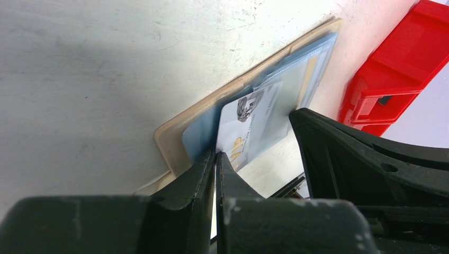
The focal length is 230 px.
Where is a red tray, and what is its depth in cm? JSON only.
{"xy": [392, 79], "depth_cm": 30.5}
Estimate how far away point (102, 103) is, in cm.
8.2
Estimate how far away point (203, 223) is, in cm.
8.9
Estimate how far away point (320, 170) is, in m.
0.187
